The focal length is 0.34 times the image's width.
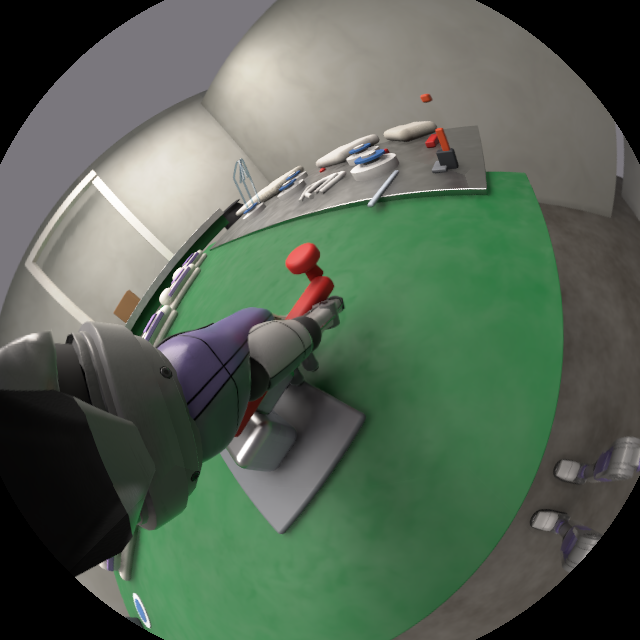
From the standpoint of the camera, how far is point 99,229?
121.6 cm

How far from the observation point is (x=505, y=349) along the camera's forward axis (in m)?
0.115

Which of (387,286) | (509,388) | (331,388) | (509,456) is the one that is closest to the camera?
(509,456)

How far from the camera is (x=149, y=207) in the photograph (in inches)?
61.63

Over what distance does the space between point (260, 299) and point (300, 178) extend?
81.2 centimetres

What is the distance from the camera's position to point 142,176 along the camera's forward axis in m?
1.380

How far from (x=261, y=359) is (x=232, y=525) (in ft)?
0.686

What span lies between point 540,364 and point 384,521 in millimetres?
152

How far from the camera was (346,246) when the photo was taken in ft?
1.010

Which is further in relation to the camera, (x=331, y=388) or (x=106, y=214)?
(x=106, y=214)

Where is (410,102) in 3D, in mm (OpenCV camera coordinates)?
(665, -1598, 885)

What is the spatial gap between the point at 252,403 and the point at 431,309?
16.3 cm

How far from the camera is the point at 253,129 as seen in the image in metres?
1.712

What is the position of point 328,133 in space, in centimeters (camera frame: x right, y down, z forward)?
(8.0, -175.6, 148.2)

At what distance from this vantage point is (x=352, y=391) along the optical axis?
0.559 feet

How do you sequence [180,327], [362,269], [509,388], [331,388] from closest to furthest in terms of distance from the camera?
[509,388] < [331,388] < [362,269] < [180,327]

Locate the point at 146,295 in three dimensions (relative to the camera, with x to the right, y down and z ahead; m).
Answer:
(-1.270, -0.179, 1.204)

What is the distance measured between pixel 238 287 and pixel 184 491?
1.517 ft

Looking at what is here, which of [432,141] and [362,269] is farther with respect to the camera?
[432,141]

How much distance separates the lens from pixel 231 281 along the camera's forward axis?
512mm

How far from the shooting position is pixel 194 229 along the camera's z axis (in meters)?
2.004

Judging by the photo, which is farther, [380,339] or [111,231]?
[111,231]

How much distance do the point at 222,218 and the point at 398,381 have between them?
1.881 m
